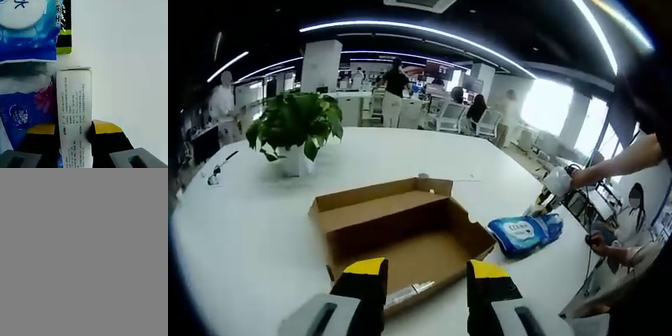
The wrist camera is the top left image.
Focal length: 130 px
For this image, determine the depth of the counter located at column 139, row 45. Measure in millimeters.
176
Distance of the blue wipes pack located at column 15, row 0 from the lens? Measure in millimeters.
88
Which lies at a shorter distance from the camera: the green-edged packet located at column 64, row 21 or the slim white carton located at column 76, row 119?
slim white carton
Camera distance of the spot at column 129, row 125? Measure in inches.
7.6
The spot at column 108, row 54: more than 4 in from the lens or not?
Yes
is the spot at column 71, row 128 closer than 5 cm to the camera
No
